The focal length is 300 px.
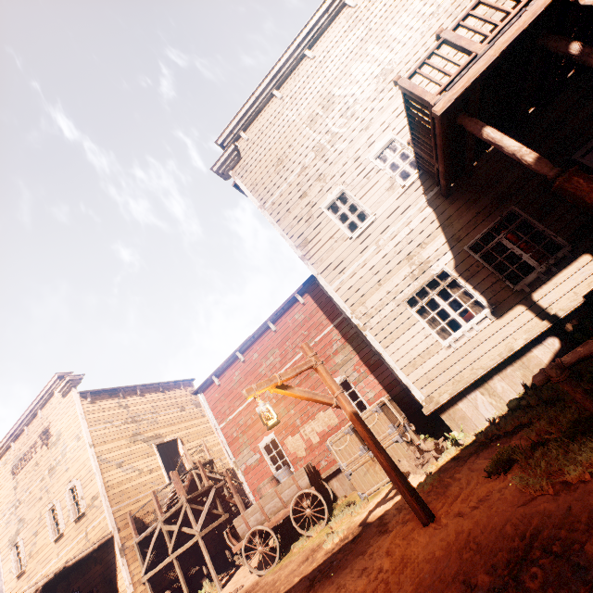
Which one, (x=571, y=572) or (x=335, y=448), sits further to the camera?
(x=335, y=448)

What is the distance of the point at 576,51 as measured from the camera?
4.67 metres

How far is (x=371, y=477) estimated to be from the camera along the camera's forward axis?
835 centimetres

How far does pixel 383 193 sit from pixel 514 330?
16.0ft

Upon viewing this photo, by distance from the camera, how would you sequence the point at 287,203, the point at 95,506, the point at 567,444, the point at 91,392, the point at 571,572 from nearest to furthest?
the point at 571,572, the point at 567,444, the point at 287,203, the point at 95,506, the point at 91,392

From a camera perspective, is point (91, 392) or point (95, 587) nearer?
point (95, 587)

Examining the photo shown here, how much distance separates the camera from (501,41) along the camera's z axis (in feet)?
15.4

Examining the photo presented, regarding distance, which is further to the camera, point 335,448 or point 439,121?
point 335,448

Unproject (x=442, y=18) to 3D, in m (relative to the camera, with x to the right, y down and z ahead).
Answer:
(4.25, -8.10, 8.62)

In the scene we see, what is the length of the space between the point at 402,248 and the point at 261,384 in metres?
5.49

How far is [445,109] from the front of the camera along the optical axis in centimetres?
493

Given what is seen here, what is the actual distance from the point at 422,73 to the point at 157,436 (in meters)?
20.2

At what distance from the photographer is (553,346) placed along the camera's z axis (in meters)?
6.43

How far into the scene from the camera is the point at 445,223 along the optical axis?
25.4 ft

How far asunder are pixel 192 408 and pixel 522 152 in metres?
22.1

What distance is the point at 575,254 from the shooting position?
6406mm

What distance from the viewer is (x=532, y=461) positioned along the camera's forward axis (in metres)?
3.63

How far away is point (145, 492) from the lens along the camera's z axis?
14.9 m

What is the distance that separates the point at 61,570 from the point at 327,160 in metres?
17.5

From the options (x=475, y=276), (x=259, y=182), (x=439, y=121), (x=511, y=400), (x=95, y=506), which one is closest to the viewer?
(x=439, y=121)

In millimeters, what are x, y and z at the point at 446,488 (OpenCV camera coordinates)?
(2636, 3387, 5223)

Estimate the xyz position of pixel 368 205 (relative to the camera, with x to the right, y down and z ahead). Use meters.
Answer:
(2.13, -2.70, 8.78)

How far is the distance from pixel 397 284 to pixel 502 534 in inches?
224
